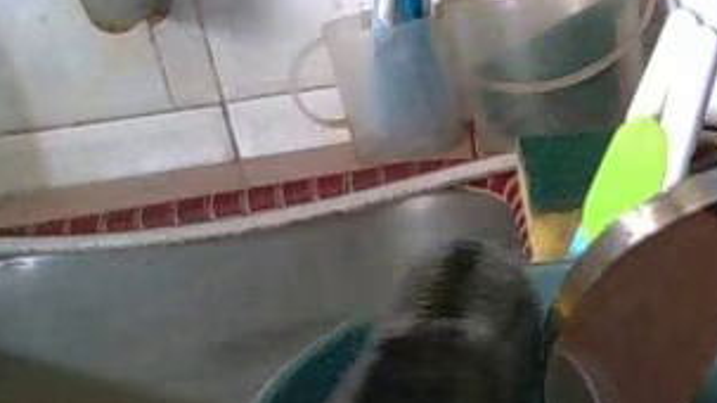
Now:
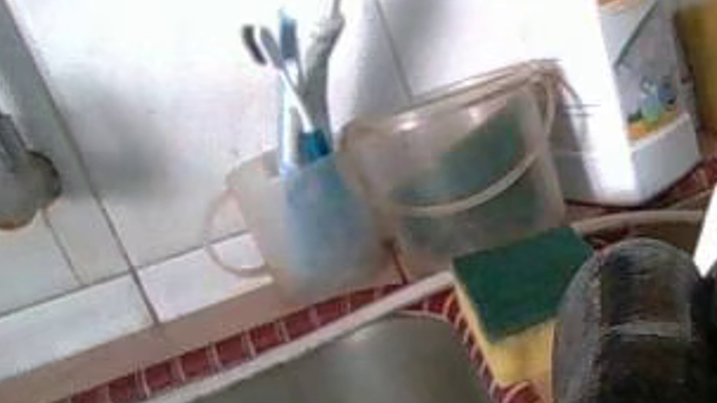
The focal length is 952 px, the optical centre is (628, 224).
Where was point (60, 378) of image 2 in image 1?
[138, 189]
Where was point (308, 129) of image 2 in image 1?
out of view
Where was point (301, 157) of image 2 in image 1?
[395, 15]
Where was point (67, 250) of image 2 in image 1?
[166, 69]
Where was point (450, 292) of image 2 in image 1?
[514, 173]
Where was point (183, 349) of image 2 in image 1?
[253, 183]
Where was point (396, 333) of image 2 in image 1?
[455, 208]
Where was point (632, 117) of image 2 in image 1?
out of view
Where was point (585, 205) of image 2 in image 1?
hidden
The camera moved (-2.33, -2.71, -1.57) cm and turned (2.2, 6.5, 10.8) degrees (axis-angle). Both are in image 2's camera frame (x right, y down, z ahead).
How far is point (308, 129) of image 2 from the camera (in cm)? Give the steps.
Same point in image 1: out of view, so can't triangulate
Estimated depth ≈ 51.4 cm
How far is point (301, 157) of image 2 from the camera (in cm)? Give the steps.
Same point in image 1: (395, 15)
Lens distortion: small
Without the rotation = (395, 15) rotated by (-2.2, -6.5, -10.8) degrees = (246, 105)
Disparity in x = 246 - 301 = -55 px
Pixels from centre = 246 - 628 = -382 px
Depth = (focal length · move right - pixels from centre · move ahead) / disparity = (952 · (-2.33) - (-382) · (-1.57)) / (-55) = (-2218.16 - 599.74) / (-55) = -2817.9 / (-55) = 51.2 cm
